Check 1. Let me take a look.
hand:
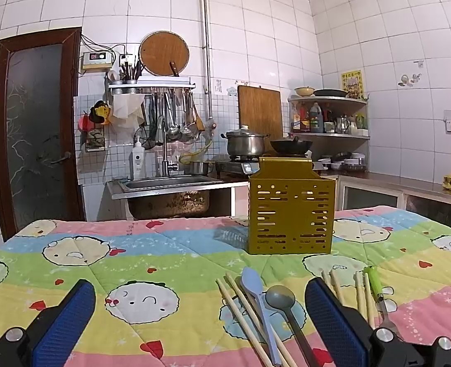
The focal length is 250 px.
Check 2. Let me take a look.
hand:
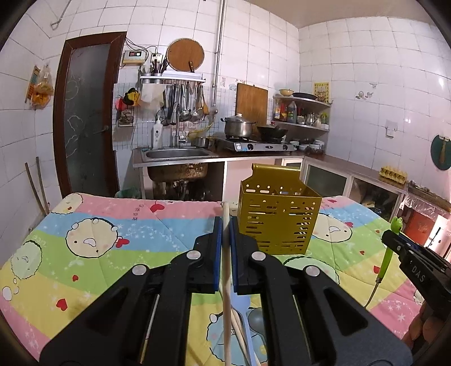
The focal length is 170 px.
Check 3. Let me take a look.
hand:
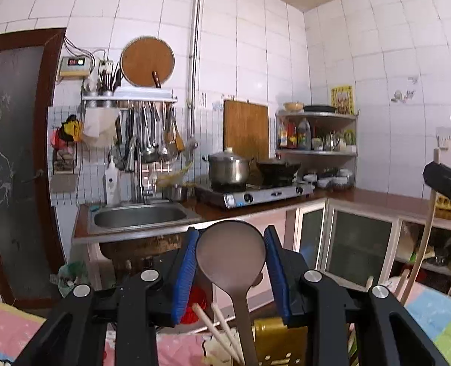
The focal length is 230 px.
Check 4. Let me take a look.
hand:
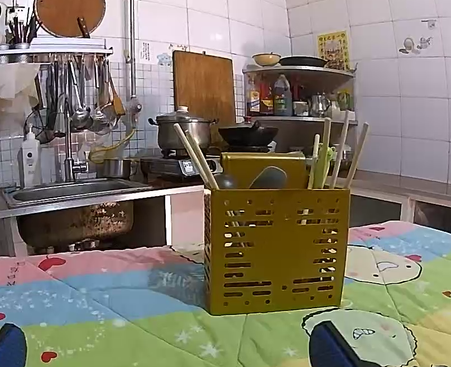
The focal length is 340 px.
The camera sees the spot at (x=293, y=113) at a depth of 221.7 cm.
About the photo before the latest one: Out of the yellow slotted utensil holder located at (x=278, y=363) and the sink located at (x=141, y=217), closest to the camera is the yellow slotted utensil holder.
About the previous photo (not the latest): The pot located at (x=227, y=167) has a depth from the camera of 127.4 cm.
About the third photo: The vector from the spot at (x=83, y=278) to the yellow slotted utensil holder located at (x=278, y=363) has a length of 125.5 cm.
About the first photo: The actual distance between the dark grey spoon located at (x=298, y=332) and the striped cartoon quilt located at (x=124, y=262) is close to 28.7 cm.
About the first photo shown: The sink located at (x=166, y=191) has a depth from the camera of 116.0 cm.
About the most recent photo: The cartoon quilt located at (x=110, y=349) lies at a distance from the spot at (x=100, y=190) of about 107.6 cm.
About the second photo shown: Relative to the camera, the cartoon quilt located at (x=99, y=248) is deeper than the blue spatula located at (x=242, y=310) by 7.0 cm.
